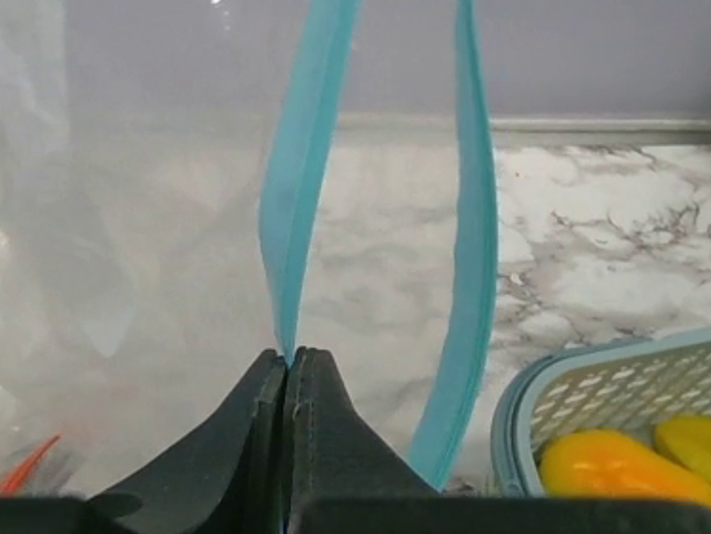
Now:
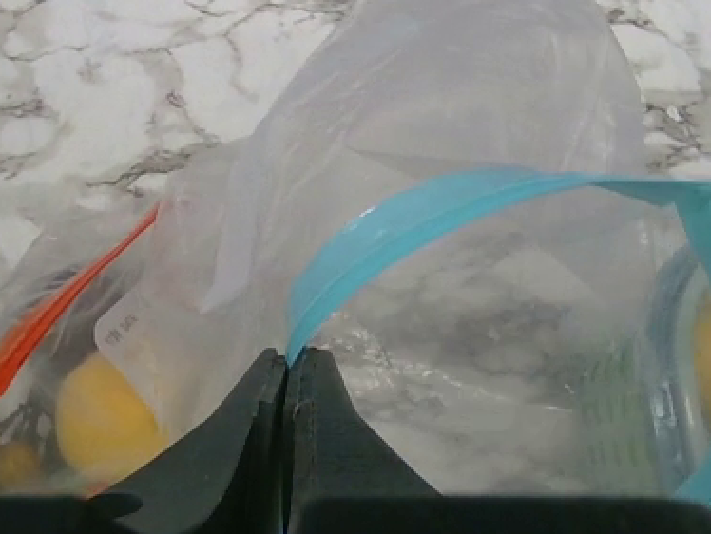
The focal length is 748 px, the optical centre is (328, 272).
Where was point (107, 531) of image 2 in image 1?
on the gripper
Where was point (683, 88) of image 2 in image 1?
[520, 258]
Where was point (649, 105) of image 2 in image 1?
[495, 274]
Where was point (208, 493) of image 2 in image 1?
on the gripper
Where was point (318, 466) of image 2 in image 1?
on the gripper
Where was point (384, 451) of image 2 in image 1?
on the gripper
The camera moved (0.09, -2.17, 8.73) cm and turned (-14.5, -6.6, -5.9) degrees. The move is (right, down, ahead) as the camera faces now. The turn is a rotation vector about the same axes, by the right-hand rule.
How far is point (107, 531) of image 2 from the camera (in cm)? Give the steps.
Match in image 1: it moves with the camera, so can't triangulate
Depth ≈ 3.8 cm
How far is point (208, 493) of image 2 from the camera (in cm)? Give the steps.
Match in image 1: it moves with the camera, so can't triangulate
Depth ≈ 7.8 cm
